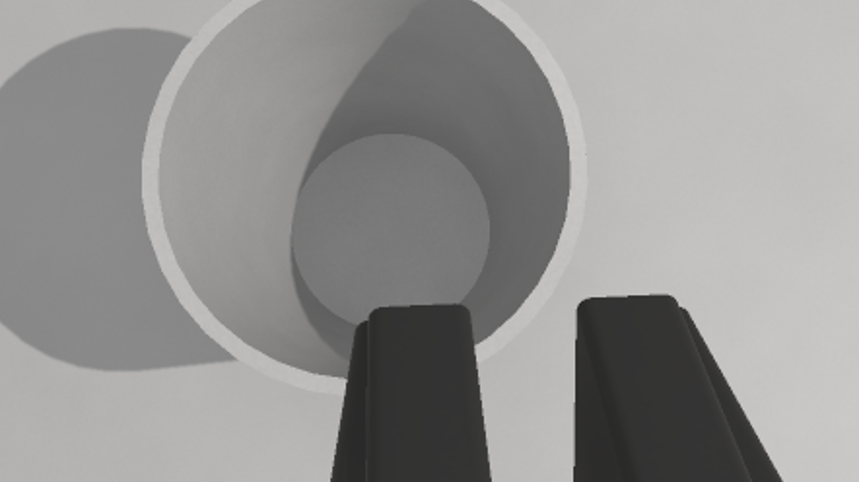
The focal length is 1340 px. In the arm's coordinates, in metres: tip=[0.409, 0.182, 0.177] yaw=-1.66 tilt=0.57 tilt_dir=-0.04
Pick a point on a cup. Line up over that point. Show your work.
Cup: at (360, 164)
Where the gripper would land: (480, 388)
Error right in the image ≈ -0.028 m
Error up in the image ≈ 0.058 m
Image right, in the arm's axes = (cos(yaw), sin(yaw)) = (cos(-1.66), sin(-1.66)) = (-0.089, -0.996)
Image up, in the arm's axes = (-sin(yaw), cos(yaw)) = (0.996, -0.089)
Move = error right * image right + error up * image up = -0.028 * (-0.089, -0.996) + 0.058 * (0.996, -0.089) = (0.060, 0.023) m
New position = tip + move = (0.409, 0.182) + (0.060, 0.023) = (0.469, 0.205) m
Length of the move = sqrt(0.060^2 + 0.023^2) = 0.064 m
Already lined up (within 0.02 m)? 0.064 >= 0.02, so no
